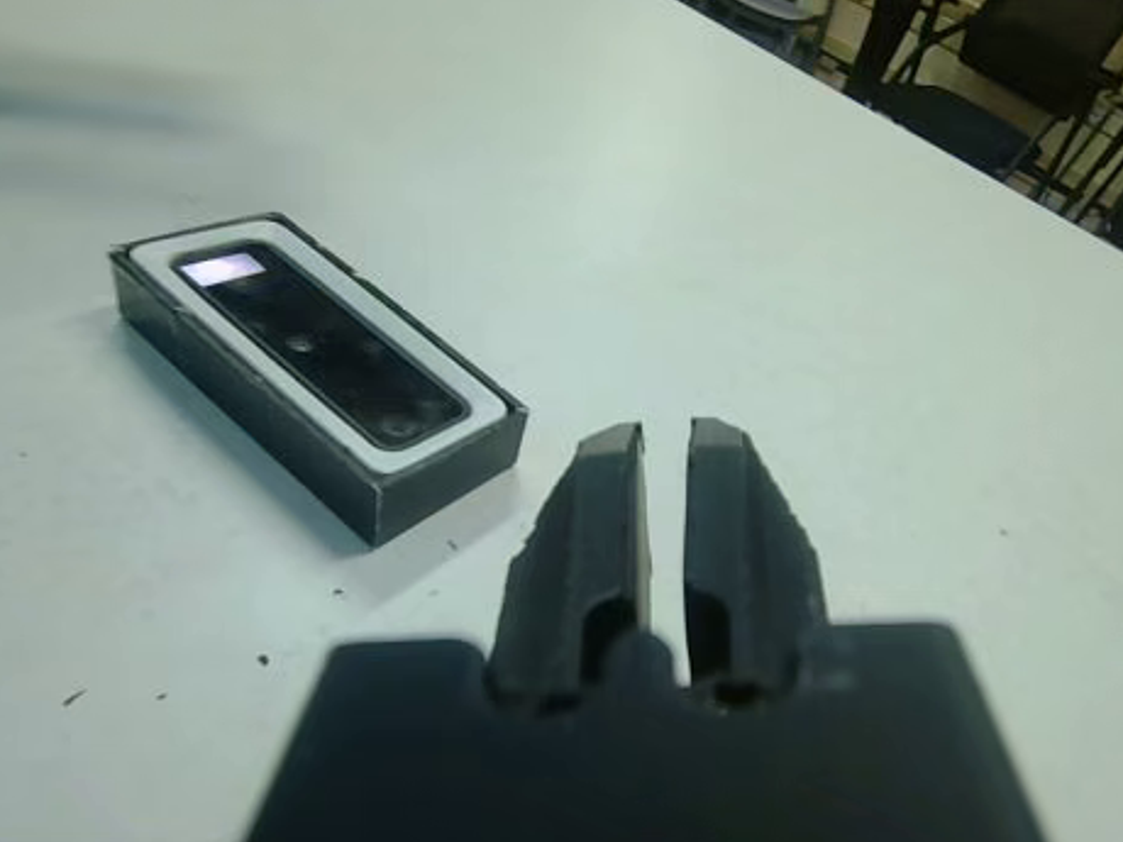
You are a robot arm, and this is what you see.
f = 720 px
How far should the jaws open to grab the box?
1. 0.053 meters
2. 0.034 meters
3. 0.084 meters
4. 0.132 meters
1

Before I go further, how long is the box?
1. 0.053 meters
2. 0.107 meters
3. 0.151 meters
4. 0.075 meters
2

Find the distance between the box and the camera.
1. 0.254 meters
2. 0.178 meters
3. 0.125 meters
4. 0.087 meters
2

